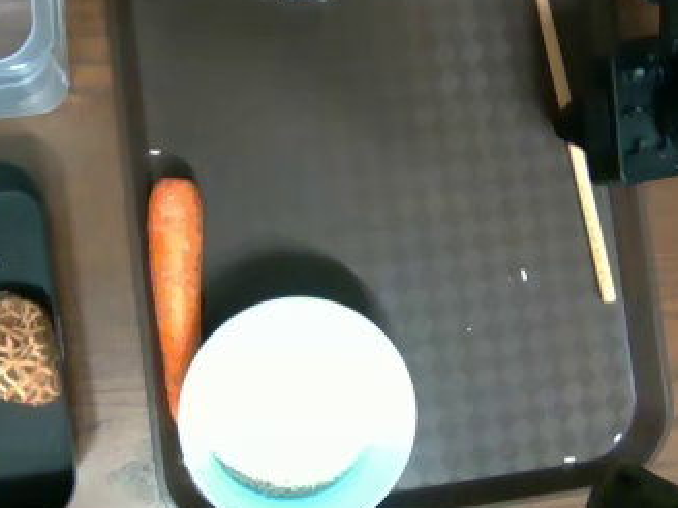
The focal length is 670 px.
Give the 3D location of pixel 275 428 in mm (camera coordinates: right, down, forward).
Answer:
(-35, 96, 366)

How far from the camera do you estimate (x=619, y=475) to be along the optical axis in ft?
0.313

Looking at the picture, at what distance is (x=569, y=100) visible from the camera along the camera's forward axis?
42.4 cm

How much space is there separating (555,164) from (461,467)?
0.624 ft

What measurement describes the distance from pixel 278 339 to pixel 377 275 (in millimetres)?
73

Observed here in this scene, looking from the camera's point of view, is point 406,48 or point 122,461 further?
point 406,48

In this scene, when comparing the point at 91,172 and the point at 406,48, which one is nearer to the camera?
the point at 91,172

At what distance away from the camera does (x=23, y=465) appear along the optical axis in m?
0.350

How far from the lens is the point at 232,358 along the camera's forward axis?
353 millimetres

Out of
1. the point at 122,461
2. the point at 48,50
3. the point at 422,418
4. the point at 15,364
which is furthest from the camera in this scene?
the point at 422,418

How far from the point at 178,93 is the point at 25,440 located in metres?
0.212

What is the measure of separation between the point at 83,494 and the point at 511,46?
36.2 cm

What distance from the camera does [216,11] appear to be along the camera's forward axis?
38.8 cm

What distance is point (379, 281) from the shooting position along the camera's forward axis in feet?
1.298

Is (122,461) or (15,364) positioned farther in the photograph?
(122,461)

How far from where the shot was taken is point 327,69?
39.8 cm

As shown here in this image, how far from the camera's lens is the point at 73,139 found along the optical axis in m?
0.369

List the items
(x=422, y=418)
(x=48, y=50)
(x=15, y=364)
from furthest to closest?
(x=422, y=418) > (x=15, y=364) > (x=48, y=50)

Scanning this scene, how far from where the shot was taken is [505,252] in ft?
1.348

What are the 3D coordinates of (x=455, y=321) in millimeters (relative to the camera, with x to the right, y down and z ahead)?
(67, 40, 402)

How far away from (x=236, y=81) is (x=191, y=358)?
0.528ft

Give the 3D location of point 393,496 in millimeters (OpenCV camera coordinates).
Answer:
(30, 139, 387)

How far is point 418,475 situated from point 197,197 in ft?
0.669
